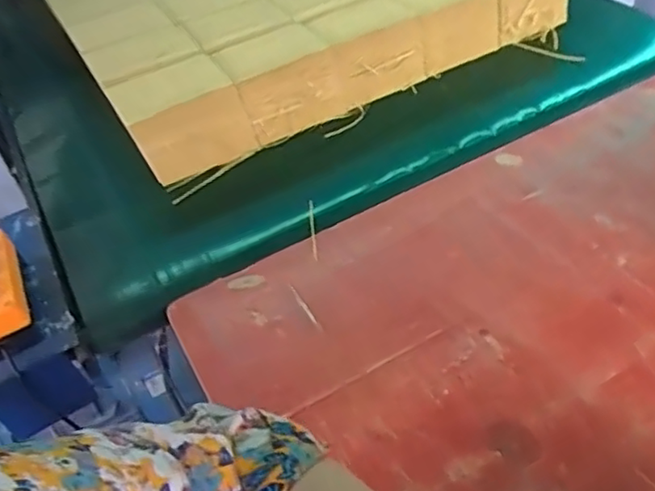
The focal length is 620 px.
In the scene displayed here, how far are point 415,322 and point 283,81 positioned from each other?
429 millimetres

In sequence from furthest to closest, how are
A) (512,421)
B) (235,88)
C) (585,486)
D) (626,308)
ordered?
(235,88) > (626,308) > (512,421) > (585,486)

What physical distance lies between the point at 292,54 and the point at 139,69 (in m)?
0.238

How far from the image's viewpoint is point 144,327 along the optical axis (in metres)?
0.757

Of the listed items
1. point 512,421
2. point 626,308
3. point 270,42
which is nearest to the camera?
point 512,421

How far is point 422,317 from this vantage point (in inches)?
27.63

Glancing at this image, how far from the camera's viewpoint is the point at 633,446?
0.560 m

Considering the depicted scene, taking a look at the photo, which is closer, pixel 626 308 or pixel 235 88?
pixel 626 308

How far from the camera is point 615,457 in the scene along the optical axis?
555mm

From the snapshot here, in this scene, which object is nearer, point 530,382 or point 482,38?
point 530,382

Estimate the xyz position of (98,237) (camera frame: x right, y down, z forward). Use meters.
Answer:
(-0.322, -0.012, 0.895)

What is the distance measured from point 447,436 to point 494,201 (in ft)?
1.215

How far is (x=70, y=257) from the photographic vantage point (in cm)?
89.7

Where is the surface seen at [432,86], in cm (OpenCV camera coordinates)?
(18.1, -27.5, 106.9)

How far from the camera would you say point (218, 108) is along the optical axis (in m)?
0.904

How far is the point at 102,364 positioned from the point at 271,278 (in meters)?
0.218

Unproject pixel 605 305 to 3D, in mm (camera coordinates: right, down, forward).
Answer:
(309, 67, 680)

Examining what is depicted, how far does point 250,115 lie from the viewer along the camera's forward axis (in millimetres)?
928

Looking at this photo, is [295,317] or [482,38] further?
[482,38]

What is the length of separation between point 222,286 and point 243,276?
0.090 feet

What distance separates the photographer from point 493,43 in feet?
3.562

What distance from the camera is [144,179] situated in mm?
919

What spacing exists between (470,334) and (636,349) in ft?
0.559
